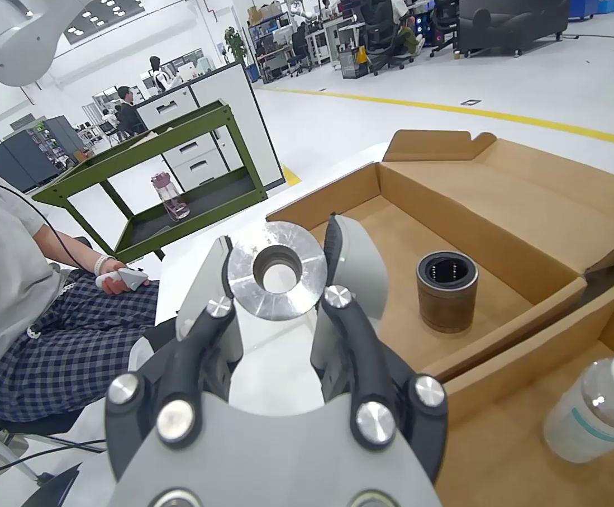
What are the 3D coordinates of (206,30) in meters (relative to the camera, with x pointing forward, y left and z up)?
(5.177, 2.156, 4.799)

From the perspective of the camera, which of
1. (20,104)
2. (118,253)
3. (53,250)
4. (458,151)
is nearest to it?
(458,151)

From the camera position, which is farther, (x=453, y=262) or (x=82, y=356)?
(x=82, y=356)

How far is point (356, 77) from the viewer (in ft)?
13.086

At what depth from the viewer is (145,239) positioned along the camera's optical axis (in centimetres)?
97.1

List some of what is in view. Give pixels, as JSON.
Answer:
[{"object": "metal ring", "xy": [275, 303]}]

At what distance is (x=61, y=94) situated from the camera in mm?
4742

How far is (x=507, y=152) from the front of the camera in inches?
18.51

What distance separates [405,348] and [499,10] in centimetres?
385.1

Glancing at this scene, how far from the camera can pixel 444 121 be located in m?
2.012

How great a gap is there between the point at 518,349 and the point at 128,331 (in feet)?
2.121

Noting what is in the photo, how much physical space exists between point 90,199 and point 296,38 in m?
4.777

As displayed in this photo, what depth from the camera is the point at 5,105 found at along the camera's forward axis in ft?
13.830

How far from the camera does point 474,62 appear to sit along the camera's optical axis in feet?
9.649

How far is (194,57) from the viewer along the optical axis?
17.072ft

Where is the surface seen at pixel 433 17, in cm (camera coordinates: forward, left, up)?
(334.5, -172.4, 317.9)

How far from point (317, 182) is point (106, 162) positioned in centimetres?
71.2

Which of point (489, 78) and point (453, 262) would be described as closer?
point (453, 262)
